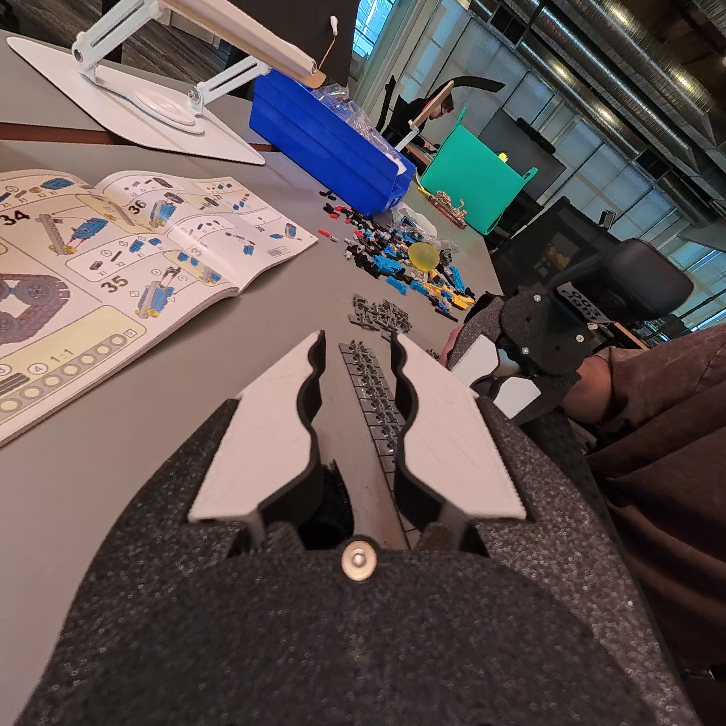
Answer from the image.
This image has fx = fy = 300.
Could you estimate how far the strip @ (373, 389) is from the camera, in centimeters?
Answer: 25 cm
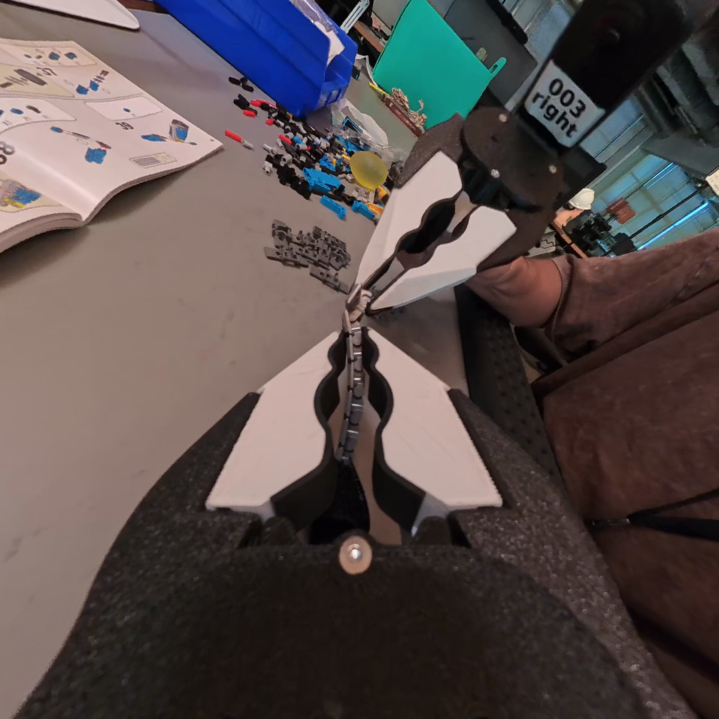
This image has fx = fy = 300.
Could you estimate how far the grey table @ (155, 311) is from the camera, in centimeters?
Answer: 17 cm
